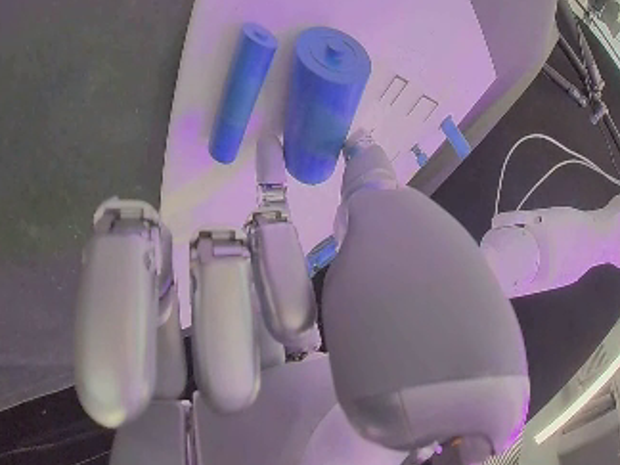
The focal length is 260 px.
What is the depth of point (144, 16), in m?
0.07
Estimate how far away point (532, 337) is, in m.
0.79
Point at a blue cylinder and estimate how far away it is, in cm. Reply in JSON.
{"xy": [257, 44], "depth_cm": 8.4}
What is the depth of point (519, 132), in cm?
63.6
